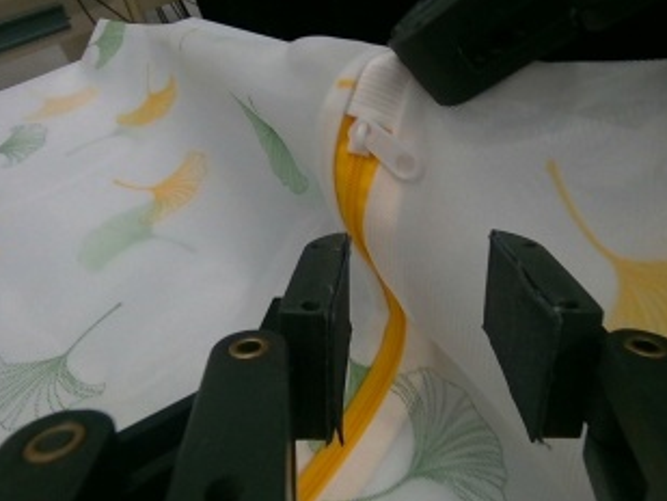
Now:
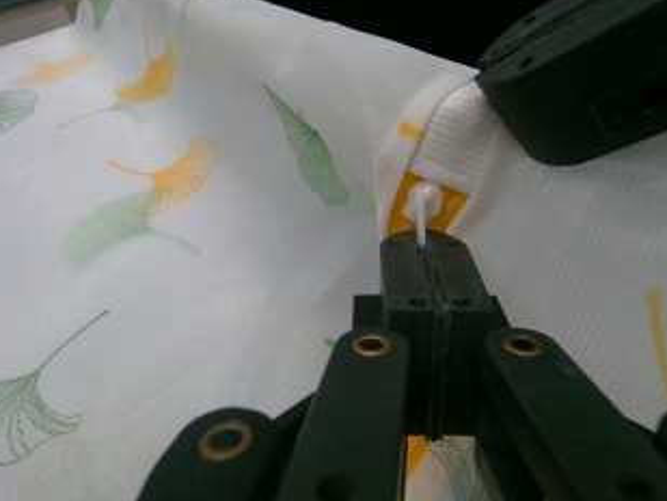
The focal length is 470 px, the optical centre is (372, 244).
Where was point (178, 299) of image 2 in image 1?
[180, 289]
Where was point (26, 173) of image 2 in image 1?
[43, 195]
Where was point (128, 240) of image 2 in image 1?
[135, 245]
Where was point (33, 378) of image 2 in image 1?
[63, 359]
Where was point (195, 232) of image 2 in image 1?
[193, 234]
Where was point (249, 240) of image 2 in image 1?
[240, 238]
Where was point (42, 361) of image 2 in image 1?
[68, 346]
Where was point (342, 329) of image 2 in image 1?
hidden
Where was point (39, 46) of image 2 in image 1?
[45, 84]
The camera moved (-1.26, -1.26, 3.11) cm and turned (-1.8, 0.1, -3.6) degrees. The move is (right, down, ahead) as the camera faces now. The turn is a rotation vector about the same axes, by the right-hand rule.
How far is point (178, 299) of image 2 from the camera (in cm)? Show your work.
Match in image 1: (180, 289)
Lens distortion: small
With the camera's turn undone = (180, 289) rotated by (1.8, -0.1, 3.6) degrees = (177, 262)
Shift in y = 262 - 299 = -37 px
Pixels from centre = 262 - 244 = 18 px
Depth = (focal length · move down - pixels from centre · move ahead) / shift = (470 · (-1.26) - 18 · 3.11) / (-37) = (-592.2 - 55.98) / (-37) = -648.18 / (-37) = 17.5 cm
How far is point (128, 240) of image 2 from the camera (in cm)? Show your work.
Match in image 1: (135, 245)
Lens distortion: small
With the camera's turn undone = (135, 245) rotated by (1.8, -0.1, 3.6) degrees = (135, 215)
Shift in y = 215 - 240 = -25 px
Pixels from centre = 215 - 244 = -29 px
Depth = (focal length · move down - pixels from centre · move ahead) / shift = (470 · (-1.26) - (-29) · 3.11) / (-25) = (-592.2 - (-90.19)) / (-25) = -502.01 / (-25) = 20.1 cm
